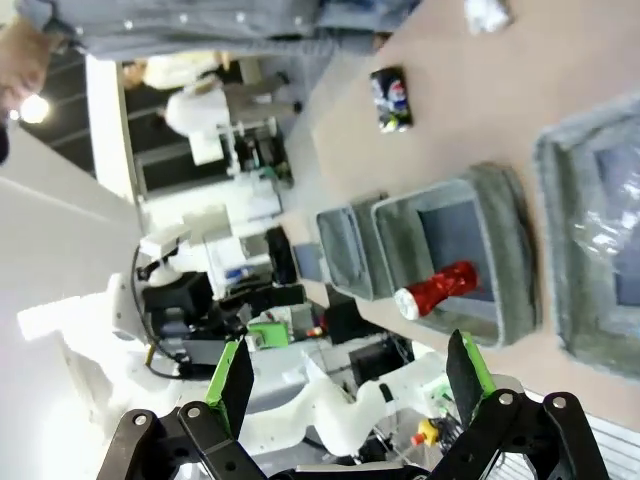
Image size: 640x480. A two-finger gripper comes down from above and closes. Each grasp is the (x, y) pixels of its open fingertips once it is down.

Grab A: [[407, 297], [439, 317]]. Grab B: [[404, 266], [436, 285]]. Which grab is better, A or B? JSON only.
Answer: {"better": "A", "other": "slips"}

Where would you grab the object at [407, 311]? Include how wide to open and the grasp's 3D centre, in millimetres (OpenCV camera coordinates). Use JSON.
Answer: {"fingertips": [[414, 277], [429, 321]], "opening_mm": 69, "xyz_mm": [153, 74, 519]}

